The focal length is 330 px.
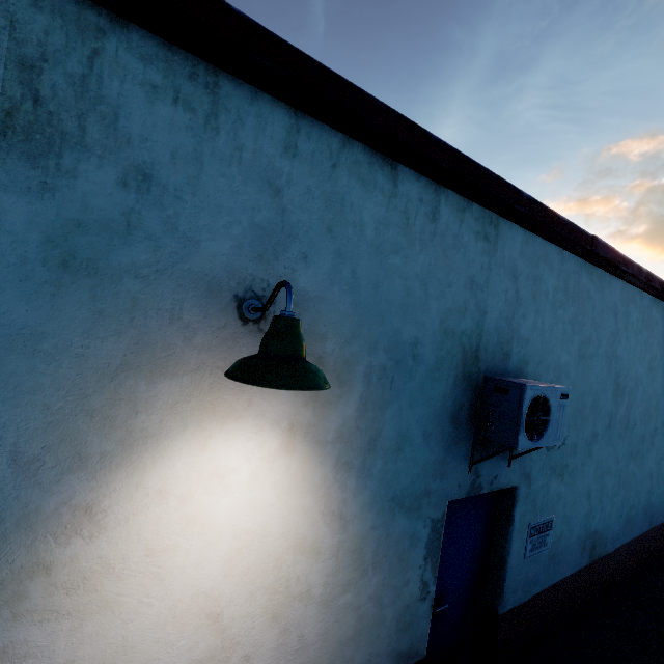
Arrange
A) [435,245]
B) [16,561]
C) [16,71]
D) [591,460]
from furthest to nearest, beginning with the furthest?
[591,460]
[435,245]
[16,561]
[16,71]

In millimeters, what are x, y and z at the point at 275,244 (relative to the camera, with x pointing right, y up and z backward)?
(-330, 512, -1938)

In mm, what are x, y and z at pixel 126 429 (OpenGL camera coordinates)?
(-1004, -473, -1618)

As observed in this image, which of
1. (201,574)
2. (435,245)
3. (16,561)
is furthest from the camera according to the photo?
(435,245)

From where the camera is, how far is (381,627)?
264 centimetres

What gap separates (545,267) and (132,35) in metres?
3.78

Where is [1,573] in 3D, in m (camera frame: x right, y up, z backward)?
(-1.41, -1.03, -1.42)

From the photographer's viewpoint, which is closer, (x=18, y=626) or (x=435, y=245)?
(x=18, y=626)

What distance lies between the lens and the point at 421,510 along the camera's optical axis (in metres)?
2.79

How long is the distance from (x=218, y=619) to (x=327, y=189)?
2.66m

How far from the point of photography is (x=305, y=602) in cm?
225

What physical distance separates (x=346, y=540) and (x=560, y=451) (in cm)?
311

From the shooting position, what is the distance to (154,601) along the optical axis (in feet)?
5.73

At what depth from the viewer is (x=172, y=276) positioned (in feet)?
5.49

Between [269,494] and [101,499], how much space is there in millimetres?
873

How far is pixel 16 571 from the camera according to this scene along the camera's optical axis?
144cm

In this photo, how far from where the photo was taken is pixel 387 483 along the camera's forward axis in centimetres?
255

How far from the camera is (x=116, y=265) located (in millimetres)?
1546

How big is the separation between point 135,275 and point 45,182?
0.49m

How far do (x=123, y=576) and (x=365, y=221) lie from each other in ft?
7.95

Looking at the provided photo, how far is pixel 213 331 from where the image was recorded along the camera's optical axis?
5.89 feet

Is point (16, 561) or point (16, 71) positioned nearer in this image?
point (16, 71)

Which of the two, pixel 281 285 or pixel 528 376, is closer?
pixel 281 285
